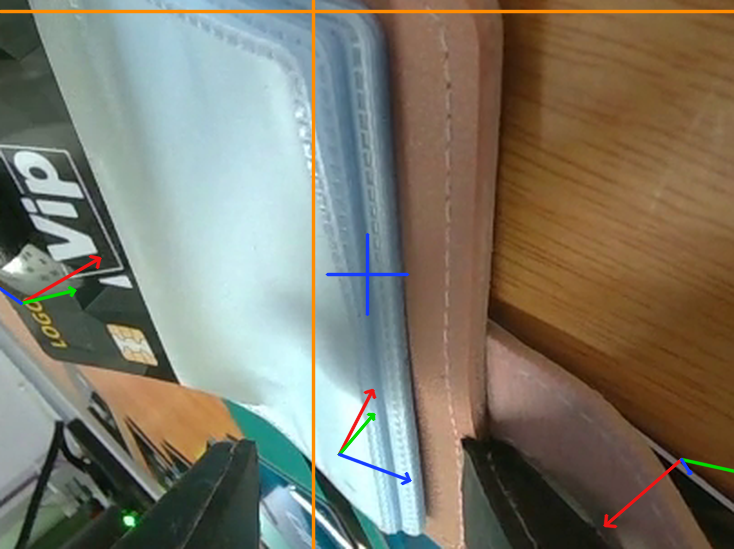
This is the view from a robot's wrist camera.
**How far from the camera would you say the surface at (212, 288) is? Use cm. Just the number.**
11

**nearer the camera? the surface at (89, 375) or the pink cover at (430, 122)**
pink cover at (430, 122)

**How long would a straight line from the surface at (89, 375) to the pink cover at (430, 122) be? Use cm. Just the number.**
34

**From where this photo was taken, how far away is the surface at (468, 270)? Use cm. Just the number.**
7

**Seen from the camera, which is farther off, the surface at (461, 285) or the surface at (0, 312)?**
surface at (0, 312)

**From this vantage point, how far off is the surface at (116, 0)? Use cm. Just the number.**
8

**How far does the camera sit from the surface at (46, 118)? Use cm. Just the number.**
11

